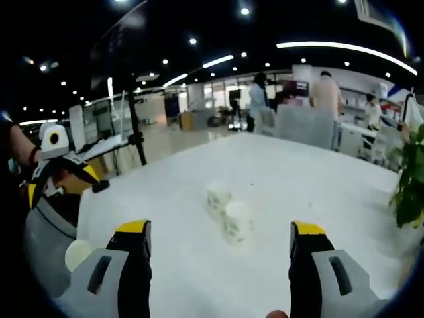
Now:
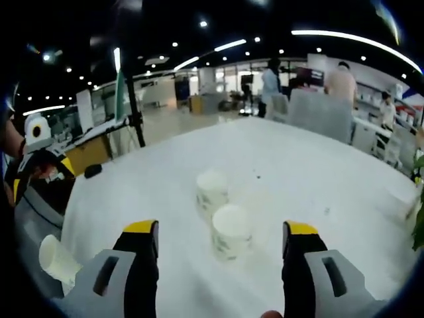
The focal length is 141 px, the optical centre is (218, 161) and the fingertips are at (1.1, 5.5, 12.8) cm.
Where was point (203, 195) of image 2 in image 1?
[214, 196]
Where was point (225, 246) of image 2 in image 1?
[236, 230]
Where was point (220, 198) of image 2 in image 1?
[226, 198]
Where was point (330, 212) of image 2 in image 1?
[318, 209]
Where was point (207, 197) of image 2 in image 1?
[217, 198]
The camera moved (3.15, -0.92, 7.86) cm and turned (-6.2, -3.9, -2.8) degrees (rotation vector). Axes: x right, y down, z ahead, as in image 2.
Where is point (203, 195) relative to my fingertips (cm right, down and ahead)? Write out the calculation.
Match in image 1: (214, 196)
Lens distortion: small
Without the rotation = (214, 196) rotated by (6.2, 3.9, 2.8) degrees = (222, 180)
Shift in x = 222 - 203 = 19 px
Pixels from centre = 222 - 218 = 4 px
Depth = (focal length * move right - pixels from centre * move ahead) / shift = (141 * 3.15 - 4 * 7.86) / 19 = (444.15 - 31.44) / 19 = 412.71 / 19 = 21.7 cm
Right of the camera: about -2.4 cm
Down from the camera: about 5.4 cm
From the fingertips = (right, down, depth) - fingertips = (-2.4, 5.4, 21.7) - (1.1, 5.5, 12.8) = (-3.5, -0.1, 8.9) cm
Between the fingers? no
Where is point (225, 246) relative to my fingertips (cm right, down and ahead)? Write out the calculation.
Match in image 1: (236, 230)
Lens distortion: too large to triangulate
Depth: about 14.9 cm
Right of the camera: about 0.8 cm
Down from the camera: about 10.4 cm
From the fingertips = (right, down, depth) - fingertips = (0.8, 10.4, 14.9) - (1.1, 5.5, 12.8) = (-0.3, 4.9, 2.1) cm
Between the fingers? no
